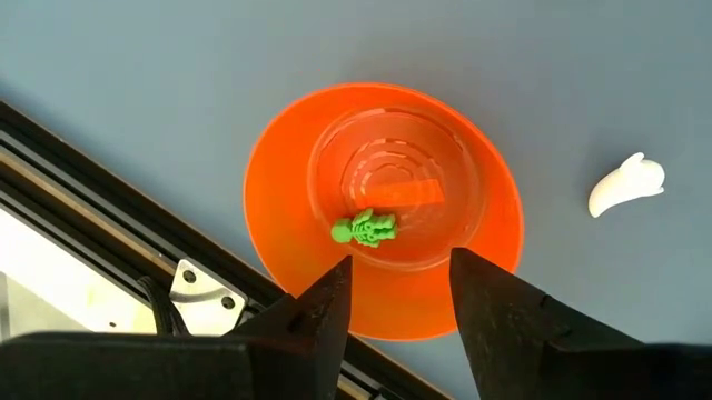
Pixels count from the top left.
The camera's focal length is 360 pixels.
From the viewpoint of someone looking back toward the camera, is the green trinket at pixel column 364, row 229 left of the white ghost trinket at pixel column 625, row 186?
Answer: no
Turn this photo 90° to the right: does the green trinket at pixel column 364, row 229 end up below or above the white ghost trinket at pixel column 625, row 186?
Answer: above
